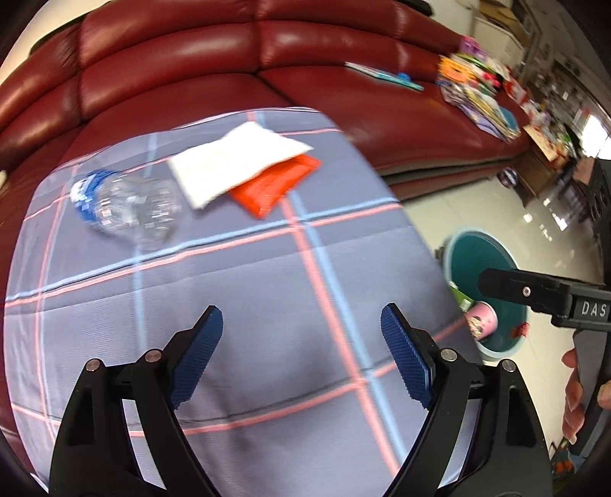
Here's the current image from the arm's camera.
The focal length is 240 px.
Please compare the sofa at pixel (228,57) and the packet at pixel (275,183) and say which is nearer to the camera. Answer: The nearer one is the packet.
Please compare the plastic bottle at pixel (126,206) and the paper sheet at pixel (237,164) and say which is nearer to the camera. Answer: The nearer one is the plastic bottle.
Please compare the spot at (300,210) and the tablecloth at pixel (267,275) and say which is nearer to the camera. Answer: The nearer one is the tablecloth at pixel (267,275).
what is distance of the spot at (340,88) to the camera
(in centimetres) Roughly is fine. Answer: Depth: 59 centimetres.
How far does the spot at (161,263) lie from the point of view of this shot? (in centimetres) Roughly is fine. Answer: The spot at (161,263) sits about 19 centimetres away.
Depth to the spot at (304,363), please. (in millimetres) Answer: Looks like 164 millimetres.
